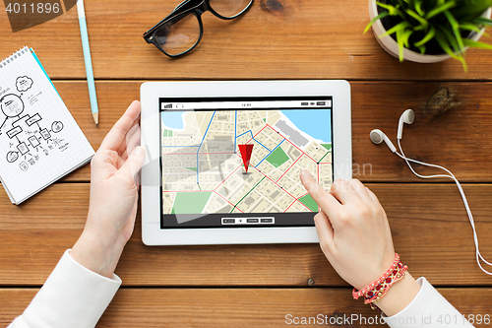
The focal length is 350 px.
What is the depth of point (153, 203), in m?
0.401
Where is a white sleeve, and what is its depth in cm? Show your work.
Position in the image: (427, 311)
Endpoints: (383, 314), (461, 313)
Size in pixels = √((461 − 383)² + (314 − 313)²) = 78 px
Real size ≈ 8.1 cm
Depth = focal length × real size ÷ size in pixels = 350 × 8.1 ÷ 78 = 36.3 cm
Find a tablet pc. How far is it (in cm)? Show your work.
Position in the image: (239, 158)
Endpoints: (143, 187), (349, 124)
Size in pixels = √((349 − 143)² + (187 − 124)²) = 215 px
Real size ≈ 24.9 cm
Depth = focal length × real size ÷ size in pixels = 350 × 24.9 ÷ 215 = 40.5 cm
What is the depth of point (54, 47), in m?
0.422
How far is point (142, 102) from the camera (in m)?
0.405
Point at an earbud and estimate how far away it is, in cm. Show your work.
Position in the image: (406, 120)
Endpoints: (397, 138), (410, 109)
Size in pixels = √((410 − 397)² + (138 − 109)²) = 32 px
Real size ≈ 3.7 cm
Depth = focal length × real size ÷ size in pixels = 350 × 3.7 ÷ 32 = 40.5 cm
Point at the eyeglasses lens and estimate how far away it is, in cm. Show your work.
Position in the image: (179, 34)
Endpoints: (159, 45), (199, 23)
Size in pixels = √((199 − 159)² + (45 − 23)²) = 46 px
Real size ≈ 5.4 cm
Depth = focal length × real size ÷ size in pixels = 350 × 5.4 ÷ 46 = 41.1 cm
